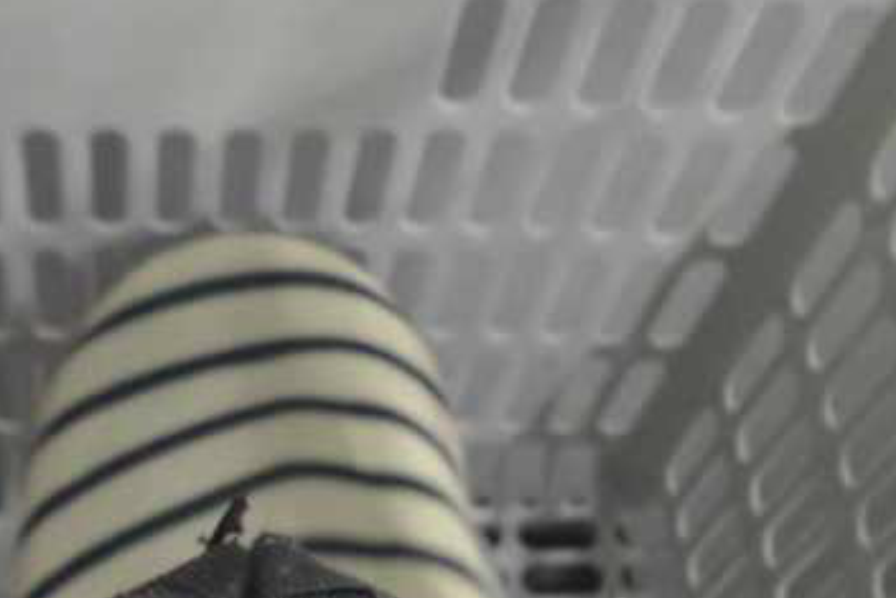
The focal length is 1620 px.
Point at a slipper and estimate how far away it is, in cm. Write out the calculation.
Position in the image: (243, 403)
Edges: (33, 437), (463, 452)
Size in pixels = √((463 - 33)² + (452 - 437)²) = 430 px
Actual size ≈ 9.8 cm
Depth = focal length × actual size / size in pixels = 1620 × 9.8 / 430 = 36.9 cm
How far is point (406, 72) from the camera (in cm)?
35.5
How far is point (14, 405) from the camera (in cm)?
45.4
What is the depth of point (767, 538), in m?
0.42
